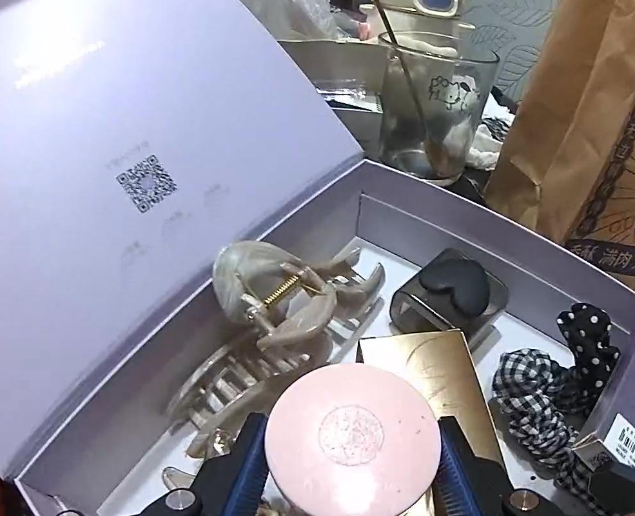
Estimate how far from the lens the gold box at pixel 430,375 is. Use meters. 0.136 m.
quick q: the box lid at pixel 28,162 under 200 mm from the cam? Yes.
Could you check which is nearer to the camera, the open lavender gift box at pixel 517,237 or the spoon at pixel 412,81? The open lavender gift box.
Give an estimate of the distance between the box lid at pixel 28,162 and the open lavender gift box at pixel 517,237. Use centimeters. 21.9 cm.
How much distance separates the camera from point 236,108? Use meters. 0.173 m.
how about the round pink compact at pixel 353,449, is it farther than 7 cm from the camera Yes.
